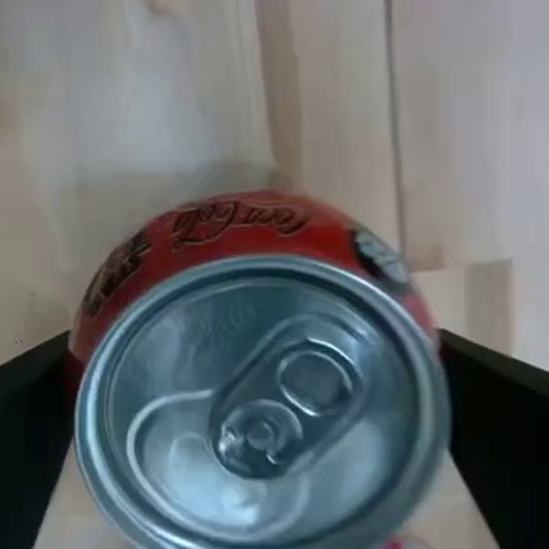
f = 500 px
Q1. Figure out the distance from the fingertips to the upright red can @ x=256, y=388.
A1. The gap is 40 millimeters.

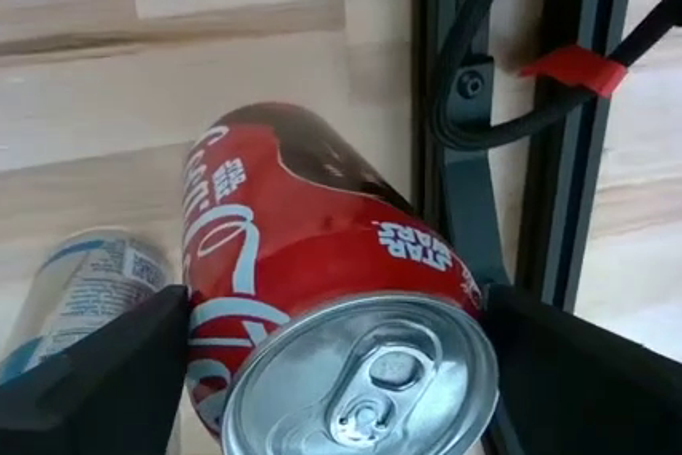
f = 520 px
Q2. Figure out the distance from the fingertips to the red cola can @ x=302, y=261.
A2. The gap is 25 millimeters.

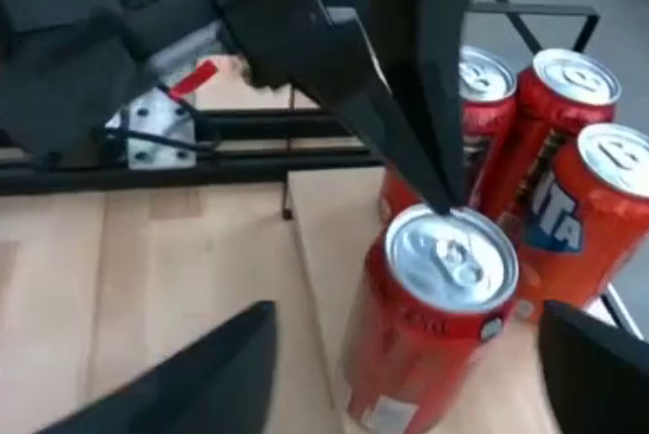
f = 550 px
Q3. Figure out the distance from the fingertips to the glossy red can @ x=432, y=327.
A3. The gap is 97 millimeters.

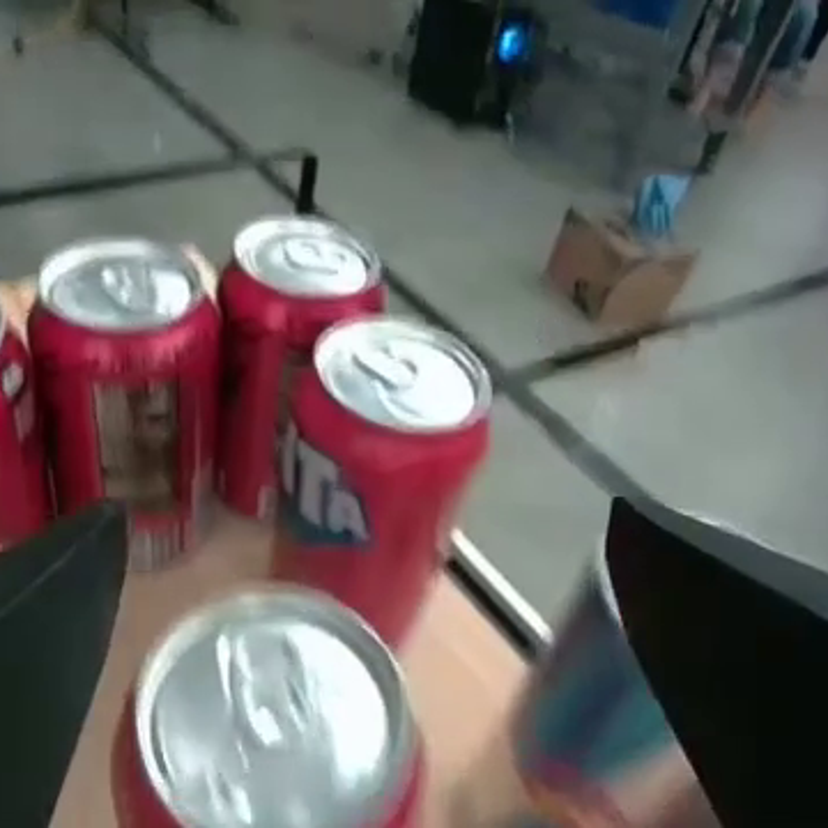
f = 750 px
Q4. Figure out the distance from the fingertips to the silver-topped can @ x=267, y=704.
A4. The gap is 53 millimeters.

